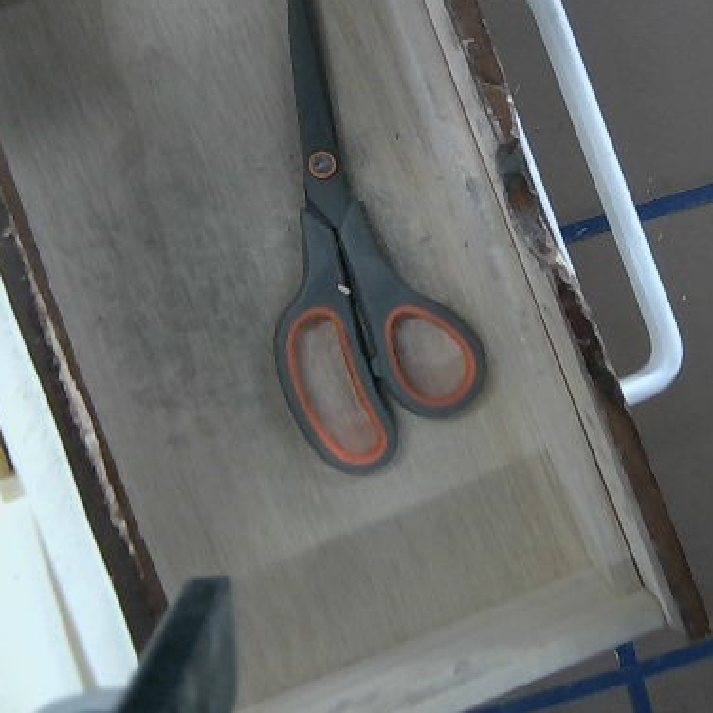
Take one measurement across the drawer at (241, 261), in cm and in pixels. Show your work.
True size ≈ 16.2 cm
Edge pixels: (27, 337), (520, 163)
Apparent size = √((520 - 27)² + (337 - 163)²) = 523 px
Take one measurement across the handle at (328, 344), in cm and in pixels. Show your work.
True size ≈ 3.3 cm
Edge pixels: (275, 361), (358, 335)
Apparent size = √((358 - 275)² + (361 - 335)²) = 87 px
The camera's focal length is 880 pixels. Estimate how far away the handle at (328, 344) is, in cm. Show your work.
Depth = focal length × true size / apparent size = 880 × 3.3 / 87 = 33.4 cm
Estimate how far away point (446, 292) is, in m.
0.346
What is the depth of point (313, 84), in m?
0.333
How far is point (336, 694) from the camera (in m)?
0.325
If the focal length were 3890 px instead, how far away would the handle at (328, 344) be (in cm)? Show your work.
Depth = focal length × true size / apparent size = 3890 × 3.3 / 87 = 147.6 cm
